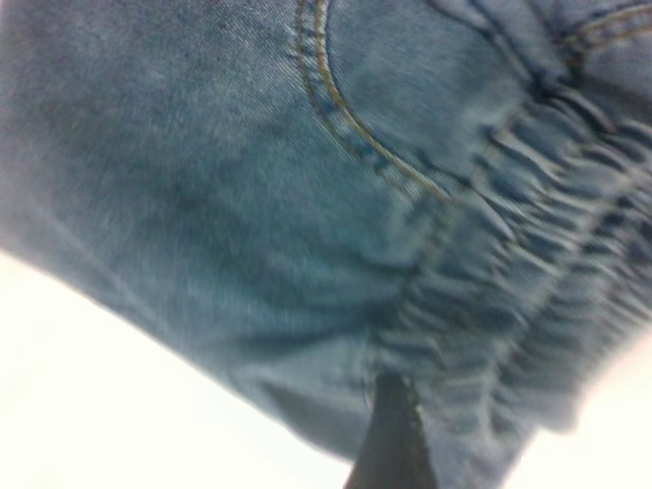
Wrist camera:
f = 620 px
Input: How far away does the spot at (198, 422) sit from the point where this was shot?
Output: 303 millimeters from the camera.
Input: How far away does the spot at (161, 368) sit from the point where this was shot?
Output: 298 millimeters from the camera.
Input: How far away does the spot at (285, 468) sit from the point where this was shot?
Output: 302 millimeters from the camera.
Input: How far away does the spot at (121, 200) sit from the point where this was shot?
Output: 269 millimeters from the camera.
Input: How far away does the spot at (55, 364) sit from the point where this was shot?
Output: 308 millimeters from the camera.
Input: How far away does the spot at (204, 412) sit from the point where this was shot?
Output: 301 millimeters from the camera.
